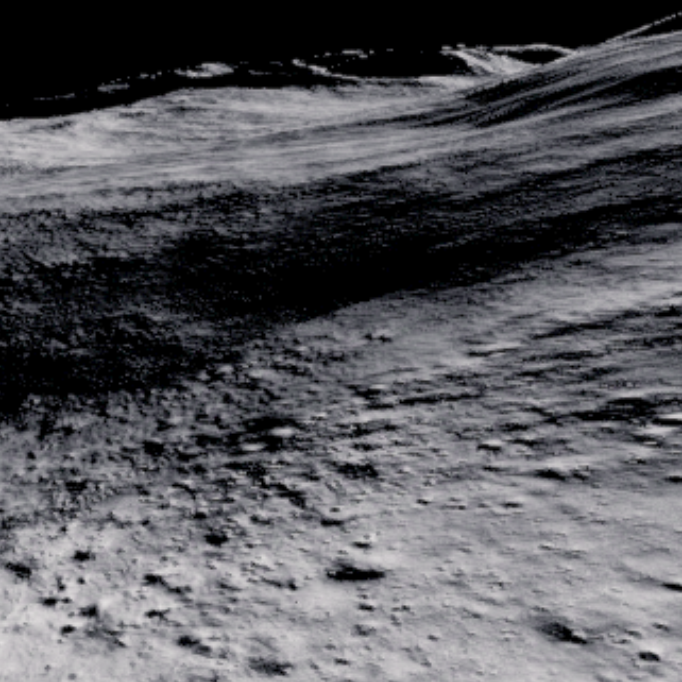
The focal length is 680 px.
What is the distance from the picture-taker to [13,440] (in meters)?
36.2

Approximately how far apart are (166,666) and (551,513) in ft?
28.1

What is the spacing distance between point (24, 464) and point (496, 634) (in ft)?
92.2

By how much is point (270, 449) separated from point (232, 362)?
1491 centimetres

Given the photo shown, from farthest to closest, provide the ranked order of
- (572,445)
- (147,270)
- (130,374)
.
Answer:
(147,270) > (130,374) > (572,445)

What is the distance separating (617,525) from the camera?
13.6 metres

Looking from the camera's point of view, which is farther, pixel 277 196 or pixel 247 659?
pixel 277 196

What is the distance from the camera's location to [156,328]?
48.4m

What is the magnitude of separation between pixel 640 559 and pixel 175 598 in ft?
33.3

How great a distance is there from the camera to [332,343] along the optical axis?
122 ft

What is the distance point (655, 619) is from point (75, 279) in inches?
2399

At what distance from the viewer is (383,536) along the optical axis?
15863 millimetres

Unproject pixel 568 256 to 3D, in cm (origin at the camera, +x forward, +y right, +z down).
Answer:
(3777, 1228, -453)

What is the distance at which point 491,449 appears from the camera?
752 inches

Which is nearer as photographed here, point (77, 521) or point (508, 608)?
point (508, 608)

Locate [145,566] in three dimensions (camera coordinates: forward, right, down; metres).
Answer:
(18.13, -5.37, 6.19)

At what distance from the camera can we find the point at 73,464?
30.6 meters

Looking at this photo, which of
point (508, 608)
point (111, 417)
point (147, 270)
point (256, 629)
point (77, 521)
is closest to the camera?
point (508, 608)

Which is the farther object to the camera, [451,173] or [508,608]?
[451,173]

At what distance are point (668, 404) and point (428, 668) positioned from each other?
11298 millimetres

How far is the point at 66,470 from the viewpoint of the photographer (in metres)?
30.0

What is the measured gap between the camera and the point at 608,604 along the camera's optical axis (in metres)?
11.3

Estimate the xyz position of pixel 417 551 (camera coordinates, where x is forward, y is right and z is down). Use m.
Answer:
(14.73, 1.64, 4.62)
